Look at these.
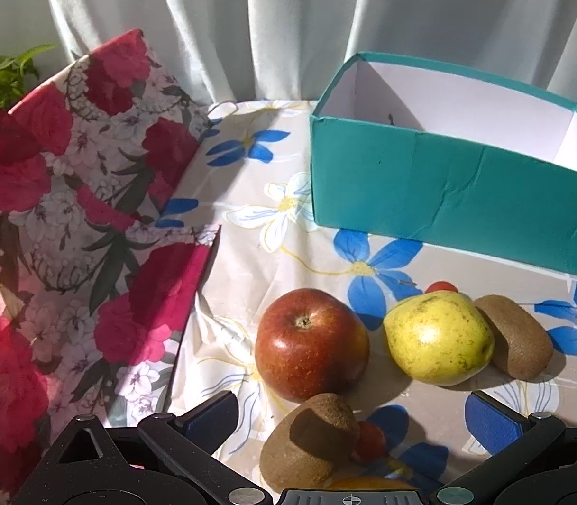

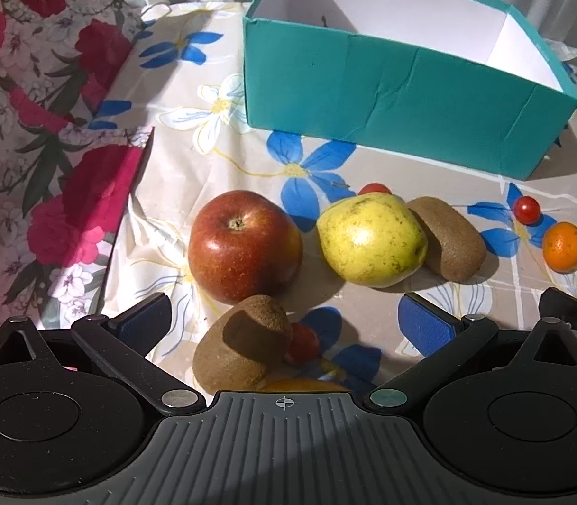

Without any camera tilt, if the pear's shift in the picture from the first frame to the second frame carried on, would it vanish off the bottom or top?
top
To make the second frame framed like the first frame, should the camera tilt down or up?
up
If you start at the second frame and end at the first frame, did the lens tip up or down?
up
